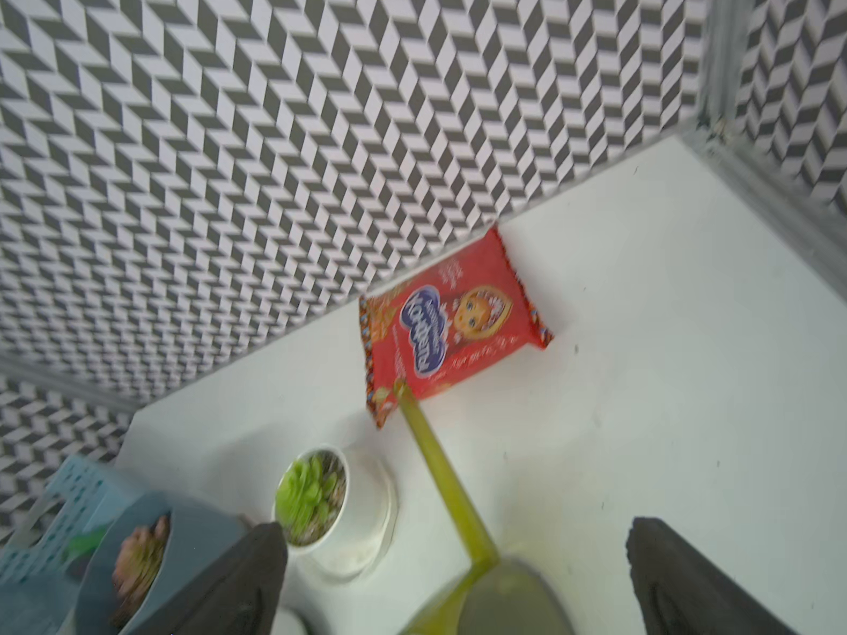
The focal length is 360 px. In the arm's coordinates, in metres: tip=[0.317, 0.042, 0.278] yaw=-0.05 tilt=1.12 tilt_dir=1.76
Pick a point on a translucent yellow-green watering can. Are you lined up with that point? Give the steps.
Translucent yellow-green watering can: at (499, 600)
Spot straight below the gripper: (573, 574)
Offset right in the image ~ -0.063 m
Offset up in the image ~ -0.017 m
Image right, in the arm's axes = (cos(yaw), sin(yaw)) = (cos(-0.05), sin(-0.05)) = (0.999, -0.050)
Image up, in the arm's axes = (-sin(yaw), cos(yaw)) = (0.050, 0.999)
Move = offset right * image right + offset up * image up = -0.063 * (0.999, -0.050) + (-0.017) * (0.050, 0.999) = (-0.064, -0.014) m
New position = tip + move = (0.317, 0.042) + (-0.064, -0.014) = (0.253, 0.028) m
Length of the move = sqrt((-0.064)**2 + (-0.014)**2) = 0.066 m
Lined up (within 0.02 m)? 0.066 >= 0.02, so no
